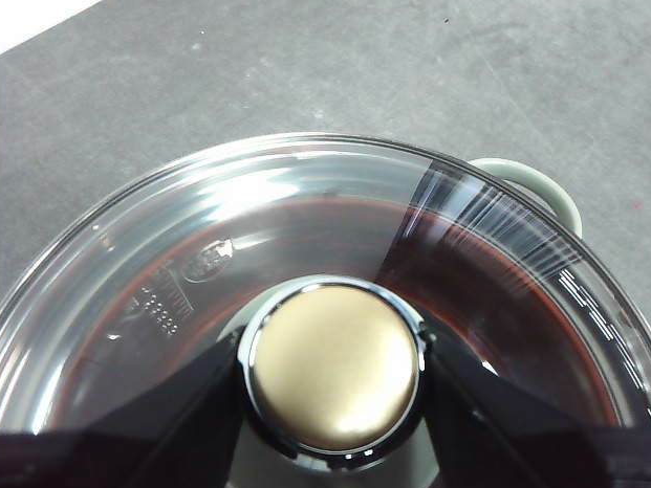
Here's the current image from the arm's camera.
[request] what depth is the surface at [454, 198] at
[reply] 19.7 cm
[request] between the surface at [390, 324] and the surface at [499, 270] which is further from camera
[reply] the surface at [499, 270]
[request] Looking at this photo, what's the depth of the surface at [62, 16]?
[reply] 50.1 cm
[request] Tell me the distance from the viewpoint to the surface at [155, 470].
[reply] 7.9 cm
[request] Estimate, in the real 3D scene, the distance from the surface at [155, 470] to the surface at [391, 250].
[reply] 14.0 cm
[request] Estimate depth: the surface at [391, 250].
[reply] 20.3 cm
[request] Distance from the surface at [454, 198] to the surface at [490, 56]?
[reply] 33.4 cm
